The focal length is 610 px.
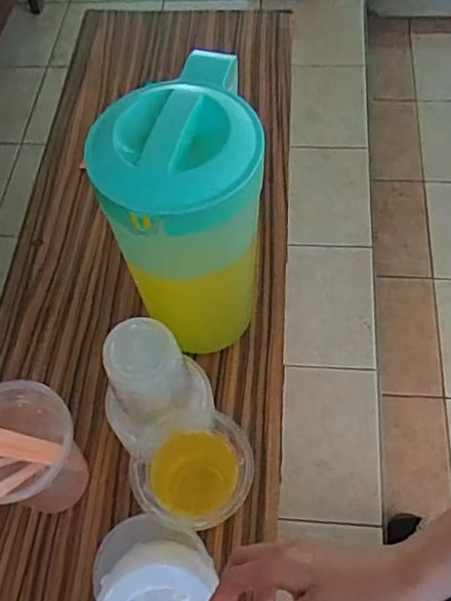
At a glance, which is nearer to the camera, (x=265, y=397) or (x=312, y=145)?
(x=265, y=397)

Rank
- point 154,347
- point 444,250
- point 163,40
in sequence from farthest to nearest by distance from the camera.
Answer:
point 444,250, point 163,40, point 154,347

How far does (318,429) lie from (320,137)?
2.402ft

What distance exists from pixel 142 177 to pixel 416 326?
1097 millimetres

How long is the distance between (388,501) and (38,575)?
83.6 cm

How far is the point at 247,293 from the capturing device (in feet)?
1.979

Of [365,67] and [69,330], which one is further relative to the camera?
[365,67]

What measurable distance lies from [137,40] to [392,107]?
1.003 m

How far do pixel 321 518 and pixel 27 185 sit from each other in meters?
0.945

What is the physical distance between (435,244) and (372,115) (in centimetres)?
42.0

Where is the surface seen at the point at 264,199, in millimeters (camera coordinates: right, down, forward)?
(44, -111, 676)

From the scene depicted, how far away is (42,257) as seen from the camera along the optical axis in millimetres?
648

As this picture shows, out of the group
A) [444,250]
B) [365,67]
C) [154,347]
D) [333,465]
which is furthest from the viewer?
[365,67]

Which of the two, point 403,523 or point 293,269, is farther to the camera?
point 293,269

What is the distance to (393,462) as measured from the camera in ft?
3.988

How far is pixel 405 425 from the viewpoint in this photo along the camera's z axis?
4.078 feet

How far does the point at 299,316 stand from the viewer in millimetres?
1268

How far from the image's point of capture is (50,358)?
1.998 feet

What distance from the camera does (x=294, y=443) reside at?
3.705ft

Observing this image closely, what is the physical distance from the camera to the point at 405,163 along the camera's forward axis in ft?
5.143

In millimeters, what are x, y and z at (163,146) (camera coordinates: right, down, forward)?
(-41, -100, 399)

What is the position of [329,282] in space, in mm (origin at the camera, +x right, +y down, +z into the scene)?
(222, -37, 1303)

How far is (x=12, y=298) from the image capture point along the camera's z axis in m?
0.667
